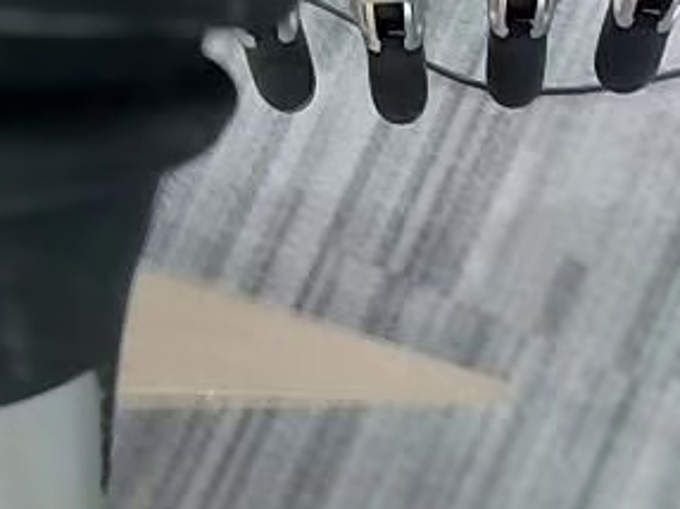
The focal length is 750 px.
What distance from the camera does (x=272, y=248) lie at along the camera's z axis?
664 millimetres

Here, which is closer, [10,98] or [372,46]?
[10,98]

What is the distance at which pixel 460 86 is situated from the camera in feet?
2.113

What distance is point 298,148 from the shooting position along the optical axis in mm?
670

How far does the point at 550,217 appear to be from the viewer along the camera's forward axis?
610mm

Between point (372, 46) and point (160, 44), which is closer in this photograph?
point (160, 44)

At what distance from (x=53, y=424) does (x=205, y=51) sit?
0.116 feet

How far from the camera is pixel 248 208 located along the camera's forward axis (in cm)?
67.4

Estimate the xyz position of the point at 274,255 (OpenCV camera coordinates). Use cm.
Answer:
(-5.7, 0.1, 66.2)

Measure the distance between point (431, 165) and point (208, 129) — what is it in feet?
1.911

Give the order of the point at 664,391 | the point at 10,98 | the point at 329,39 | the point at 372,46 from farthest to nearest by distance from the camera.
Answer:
the point at 329,39 > the point at 664,391 > the point at 372,46 > the point at 10,98

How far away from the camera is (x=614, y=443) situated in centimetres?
57.4

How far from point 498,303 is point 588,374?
90mm

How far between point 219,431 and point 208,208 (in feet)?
0.652

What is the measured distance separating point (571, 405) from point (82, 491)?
55.9 cm

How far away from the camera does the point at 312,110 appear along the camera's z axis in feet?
2.206

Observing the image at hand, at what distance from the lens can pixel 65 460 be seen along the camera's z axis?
2.80 inches

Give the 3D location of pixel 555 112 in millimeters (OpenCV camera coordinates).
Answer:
(181, -119, 622)

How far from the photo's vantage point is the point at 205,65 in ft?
0.217

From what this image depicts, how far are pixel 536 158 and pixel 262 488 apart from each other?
361 mm

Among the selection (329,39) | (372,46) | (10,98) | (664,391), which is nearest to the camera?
(10,98)

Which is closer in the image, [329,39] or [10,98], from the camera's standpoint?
[10,98]

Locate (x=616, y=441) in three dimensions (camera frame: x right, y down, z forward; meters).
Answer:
(0.216, 0.145, 0.574)
